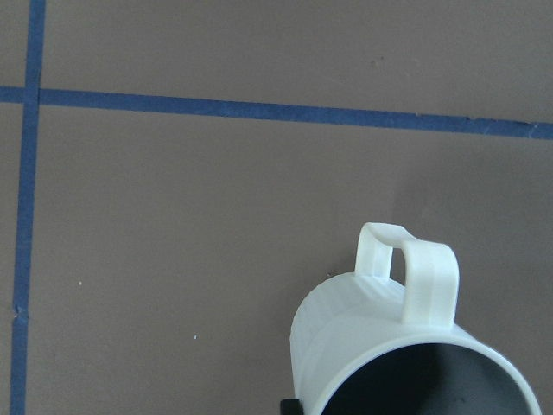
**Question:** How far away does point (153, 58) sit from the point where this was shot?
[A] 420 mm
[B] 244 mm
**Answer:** B

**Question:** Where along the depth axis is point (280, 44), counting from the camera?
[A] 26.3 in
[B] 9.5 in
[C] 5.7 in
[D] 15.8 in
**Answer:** B

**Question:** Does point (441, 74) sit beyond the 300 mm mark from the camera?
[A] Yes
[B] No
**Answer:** B

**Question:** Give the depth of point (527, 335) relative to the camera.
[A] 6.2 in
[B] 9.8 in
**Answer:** B

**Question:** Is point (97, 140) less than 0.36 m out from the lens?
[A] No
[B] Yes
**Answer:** B

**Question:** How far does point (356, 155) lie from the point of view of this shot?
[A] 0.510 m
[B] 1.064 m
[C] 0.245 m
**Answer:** C

